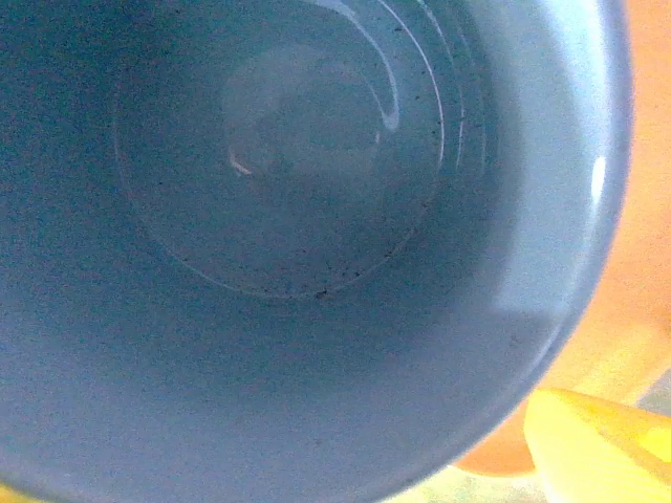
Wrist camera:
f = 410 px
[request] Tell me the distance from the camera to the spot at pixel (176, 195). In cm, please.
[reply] Approx. 12.0 cm.
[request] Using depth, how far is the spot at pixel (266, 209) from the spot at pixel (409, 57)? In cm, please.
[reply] Approx. 5.8 cm.
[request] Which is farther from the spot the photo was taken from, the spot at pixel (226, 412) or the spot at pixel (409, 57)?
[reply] The spot at pixel (409, 57).
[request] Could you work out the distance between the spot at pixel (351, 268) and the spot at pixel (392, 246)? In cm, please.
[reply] Approx. 1.4 cm.
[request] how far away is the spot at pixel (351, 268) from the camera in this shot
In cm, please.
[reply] Approx. 12.6 cm.
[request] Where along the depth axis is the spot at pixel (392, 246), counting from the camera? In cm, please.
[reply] Approx. 12.5 cm.
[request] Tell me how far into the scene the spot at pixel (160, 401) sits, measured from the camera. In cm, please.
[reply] Approx. 7.2 cm.
